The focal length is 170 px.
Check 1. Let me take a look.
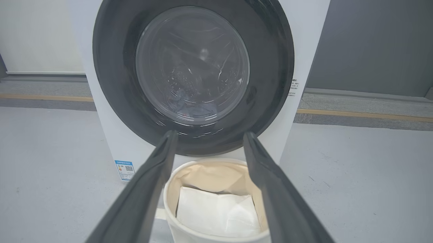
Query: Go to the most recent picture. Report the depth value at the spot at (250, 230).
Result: Close to 518 millimeters.
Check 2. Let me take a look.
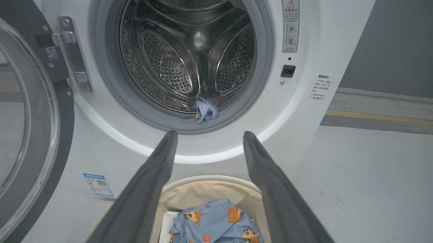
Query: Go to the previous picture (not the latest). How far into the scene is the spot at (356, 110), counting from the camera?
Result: Estimated at 1288 millimeters.
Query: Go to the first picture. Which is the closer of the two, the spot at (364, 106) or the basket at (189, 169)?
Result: The basket at (189, 169) is closer to the camera.
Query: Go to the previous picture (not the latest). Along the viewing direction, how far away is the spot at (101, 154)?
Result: Roughly 906 millimeters from the viewpoint.
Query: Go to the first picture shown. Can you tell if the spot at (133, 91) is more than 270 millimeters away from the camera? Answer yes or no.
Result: Yes.
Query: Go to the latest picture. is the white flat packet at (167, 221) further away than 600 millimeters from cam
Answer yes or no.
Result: No.
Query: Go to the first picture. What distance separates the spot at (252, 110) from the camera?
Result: Estimated at 477 millimeters.
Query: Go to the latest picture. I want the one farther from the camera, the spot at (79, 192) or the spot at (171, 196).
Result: That would be the spot at (79, 192).
